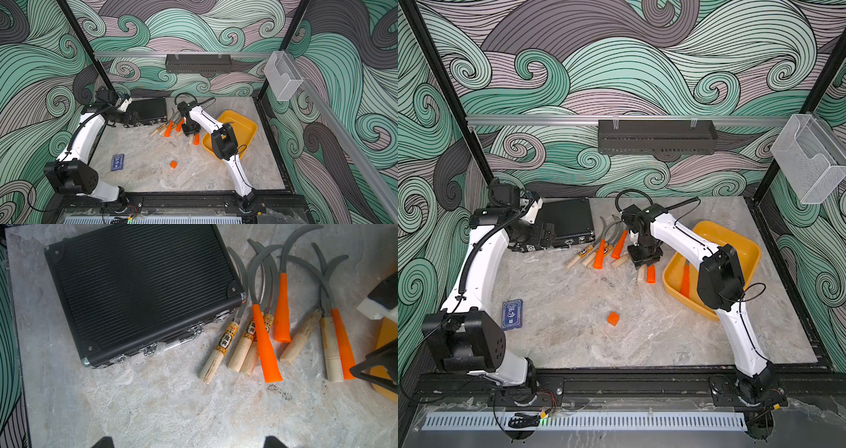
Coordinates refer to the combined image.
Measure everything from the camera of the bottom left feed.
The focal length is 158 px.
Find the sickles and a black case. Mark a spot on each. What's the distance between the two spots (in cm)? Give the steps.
Sickles: at (267, 346), depth ≈ 28.8 cm
Black case: at (141, 283), depth ≈ 26.6 cm
Gap across the image ≈ 24.6 cm
Depth gap = 28.8 − 26.6 = 2.2 cm
Total distance = √(gap across the image² + depth gap²) = √(24.6² + 2.2²) = 24.7 cm
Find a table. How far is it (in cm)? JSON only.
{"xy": [184, 416], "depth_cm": 30.9}
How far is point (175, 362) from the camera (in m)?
0.32
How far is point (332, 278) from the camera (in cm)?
36.4
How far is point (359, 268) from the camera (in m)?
0.37
